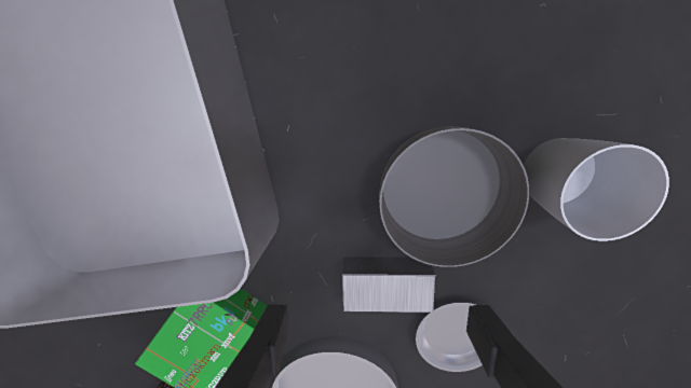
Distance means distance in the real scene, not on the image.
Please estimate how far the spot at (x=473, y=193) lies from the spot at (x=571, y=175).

0.069 metres

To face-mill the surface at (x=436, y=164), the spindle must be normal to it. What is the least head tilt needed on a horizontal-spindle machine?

90°

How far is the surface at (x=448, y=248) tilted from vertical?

7°

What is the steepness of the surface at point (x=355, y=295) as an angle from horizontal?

0°

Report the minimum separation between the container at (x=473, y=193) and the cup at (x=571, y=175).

0.010 metres

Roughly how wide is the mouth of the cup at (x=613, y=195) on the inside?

0.056 metres

